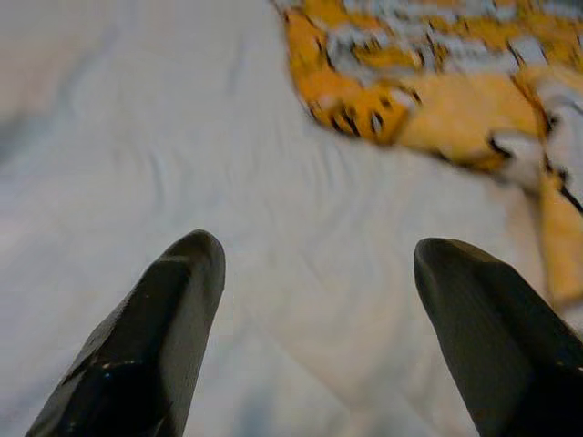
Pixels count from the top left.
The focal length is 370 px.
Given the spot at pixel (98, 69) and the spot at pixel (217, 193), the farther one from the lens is the spot at pixel (98, 69).
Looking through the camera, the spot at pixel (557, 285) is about 262 mm away.
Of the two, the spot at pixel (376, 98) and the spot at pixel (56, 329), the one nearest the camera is the spot at pixel (56, 329).
